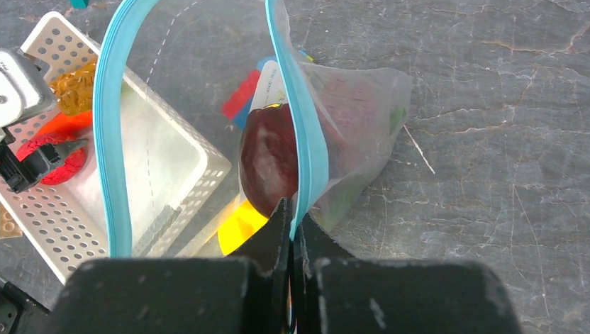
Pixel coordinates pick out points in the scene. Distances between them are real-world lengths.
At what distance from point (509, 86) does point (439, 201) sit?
0.458 feet

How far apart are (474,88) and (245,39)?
0.28 metres

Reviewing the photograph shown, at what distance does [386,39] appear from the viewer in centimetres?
35.0

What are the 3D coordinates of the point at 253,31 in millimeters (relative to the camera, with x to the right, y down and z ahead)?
(-53, -173, 391)

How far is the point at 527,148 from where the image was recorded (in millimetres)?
304

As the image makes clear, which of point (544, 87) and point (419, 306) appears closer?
point (419, 306)

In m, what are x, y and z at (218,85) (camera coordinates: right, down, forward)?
(-0.098, -0.105, 0.395)

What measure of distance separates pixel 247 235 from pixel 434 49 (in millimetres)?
281

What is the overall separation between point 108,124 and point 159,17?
345 mm

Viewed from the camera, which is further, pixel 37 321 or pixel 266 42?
pixel 37 321

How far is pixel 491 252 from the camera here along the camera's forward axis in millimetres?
302

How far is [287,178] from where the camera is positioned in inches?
7.59

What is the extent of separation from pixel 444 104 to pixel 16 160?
0.42 metres

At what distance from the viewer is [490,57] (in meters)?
0.32

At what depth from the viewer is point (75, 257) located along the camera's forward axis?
35.3cm

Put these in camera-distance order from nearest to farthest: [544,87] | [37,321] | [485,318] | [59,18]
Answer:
[485,318], [544,87], [59,18], [37,321]

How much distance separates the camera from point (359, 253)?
0.33 meters

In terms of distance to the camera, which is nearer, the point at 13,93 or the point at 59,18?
the point at 13,93

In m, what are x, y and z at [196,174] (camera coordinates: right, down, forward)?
(-0.094, 0.007, 0.293)

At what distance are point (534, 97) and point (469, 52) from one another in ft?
0.26

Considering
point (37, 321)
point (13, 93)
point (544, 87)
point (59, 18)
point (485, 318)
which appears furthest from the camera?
point (37, 321)

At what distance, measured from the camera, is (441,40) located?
335mm

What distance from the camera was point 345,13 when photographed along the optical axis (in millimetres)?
365
